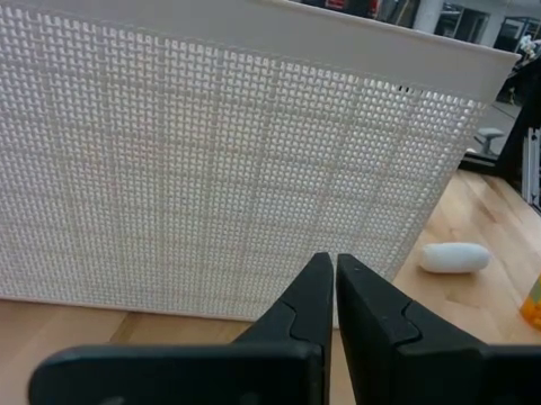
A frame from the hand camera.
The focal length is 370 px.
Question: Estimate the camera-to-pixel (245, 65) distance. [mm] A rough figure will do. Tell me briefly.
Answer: Around 170mm.

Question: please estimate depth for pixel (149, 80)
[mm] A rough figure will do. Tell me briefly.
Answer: Depth: 175mm.

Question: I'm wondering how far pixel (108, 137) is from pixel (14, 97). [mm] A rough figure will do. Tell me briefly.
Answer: Roughly 44mm in a straight line.

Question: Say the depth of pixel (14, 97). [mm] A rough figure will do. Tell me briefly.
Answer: About 182mm from the camera.

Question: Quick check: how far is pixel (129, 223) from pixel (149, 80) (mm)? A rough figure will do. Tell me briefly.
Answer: My estimate is 89mm.

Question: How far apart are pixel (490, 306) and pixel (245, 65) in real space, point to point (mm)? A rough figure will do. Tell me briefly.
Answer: approx 337mm

